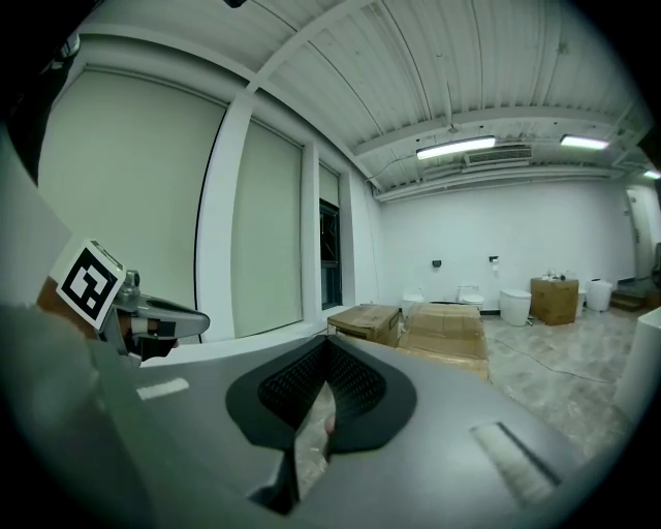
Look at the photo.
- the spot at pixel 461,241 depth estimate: 228.8 centimeters
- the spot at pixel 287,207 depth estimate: 151.8 centimeters
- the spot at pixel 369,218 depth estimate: 267.3 centimeters
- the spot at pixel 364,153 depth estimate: 194.5 centimeters
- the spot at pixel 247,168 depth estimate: 116.1 centimeters
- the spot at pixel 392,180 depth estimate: 286.0 centimeters
